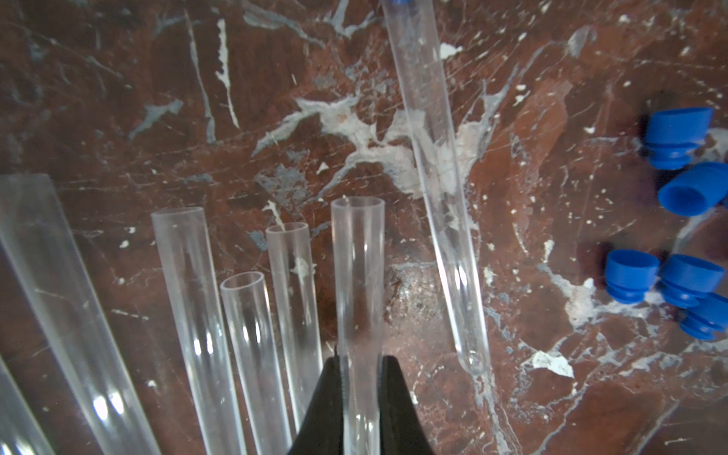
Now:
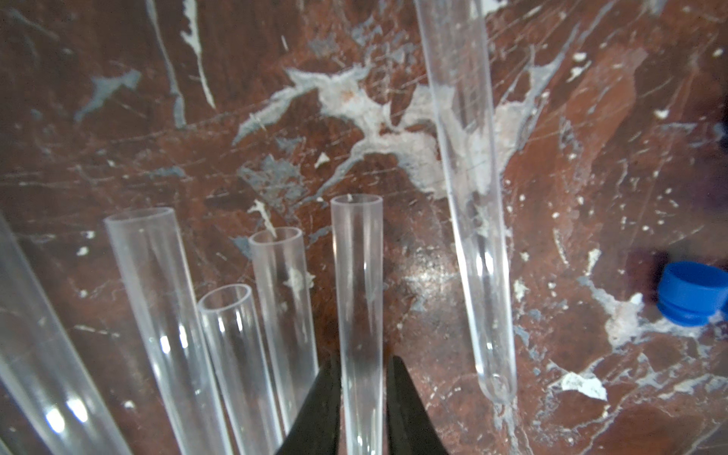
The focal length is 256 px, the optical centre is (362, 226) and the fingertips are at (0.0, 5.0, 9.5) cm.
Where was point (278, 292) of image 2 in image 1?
[287, 278]
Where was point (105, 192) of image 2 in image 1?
[147, 194]
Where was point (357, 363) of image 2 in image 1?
[355, 342]
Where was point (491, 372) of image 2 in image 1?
[469, 351]
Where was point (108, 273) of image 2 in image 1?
[143, 263]
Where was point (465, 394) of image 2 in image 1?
[448, 372]
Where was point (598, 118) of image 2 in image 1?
[540, 133]
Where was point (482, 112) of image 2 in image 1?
[446, 130]
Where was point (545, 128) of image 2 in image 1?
[499, 141]
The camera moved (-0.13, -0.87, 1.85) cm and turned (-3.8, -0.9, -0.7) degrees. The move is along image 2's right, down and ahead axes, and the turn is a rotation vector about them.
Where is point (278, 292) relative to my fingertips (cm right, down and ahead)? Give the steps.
In image 1: (287, 278)
Lens distortion: small
Corrected for the turn = (287, 278) rotated by (3.8, 0.9, 0.7) degrees = (292, 259)
Disparity in y = 259 − 292 = -33 px
Pixels from centre = 259 − 226 = 33 px
Depth = (focal length × move down − pixels from centre × move ahead) / disparity = (256 × (-0.87) − 33 × 1.85) / (-33) = (-222.72 − 61.05) / (-33) = -283.77 / (-33) = 8.6 cm
Right of the camera = (x − centre x) × depth / focal length = (278 − 362) × 8.6 / 256 = -2.8 cm
Down from the camera = (y − centre y) × depth / focal length = (292 − 226) × 8.6 / 256 = 2.2 cm
From the fingertips = (right, down, depth) − fingertips = (-2.8, 2.2, 8.6) − (0.0, 5.0, 9.5) = (-2.8, -2.8, -0.9) cm
If I closed now, would that point be between the fingertips? no
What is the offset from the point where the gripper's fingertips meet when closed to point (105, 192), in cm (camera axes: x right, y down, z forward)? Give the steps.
In image 1: (147, 194)
Lens distortion: small
Corrected for the turn = (147, 194) rotated by (3.8, 0.9, 0.7) degrees = (152, 175)
Disparity in x = 152 − 105 = 47 px
Pixels from centre = 152 − 362 = -210 px
Depth = (focal length × move right − pixels from centre × move ahead) / disparity = (256 × (-0.13) − (-210) × 1.85) / 47 = (-33.28 − (-388.5)) / 47 = 355.22 / 47 = 7.6 cm
Right of the camera = (x − centre x) × depth / focal length = (105 − 362) × 7.6 / 256 = -7.6 cm
Down from the camera = (y − centre y) × depth / focal length = (192 − 226) × 7.6 / 256 = -1.0 cm
From the fingertips = (right, down, depth) − fingertips = (-7.6, -1.0, 7.6) − (0.0, 5.0, 9.5) = (-7.6, -6.0, -1.9) cm
If I closed now, would that point be between the fingertips? no
